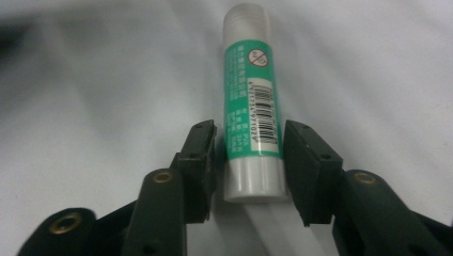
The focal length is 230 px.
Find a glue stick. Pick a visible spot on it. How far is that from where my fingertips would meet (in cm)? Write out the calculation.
Where the fingertips would meet: pixel (244, 141), depth: about 11.2 cm
Glue stick: pixel (255, 184), depth: about 8.4 cm
Forward = object depth - fingertip depth = 8.4 - 11.2 = -2.8 cm
Right of the fingertips: about 0.2 cm
Down from the fingertips: about 1.4 cm
Total distance = sqrt(forward^2 + right^2 + down^2) = sqrt((-2.8)^2 + 0.2^2 + 1.4^2) = 3.1 cm
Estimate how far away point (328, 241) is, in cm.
9.7
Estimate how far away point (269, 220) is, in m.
0.100
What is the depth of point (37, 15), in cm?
14.8
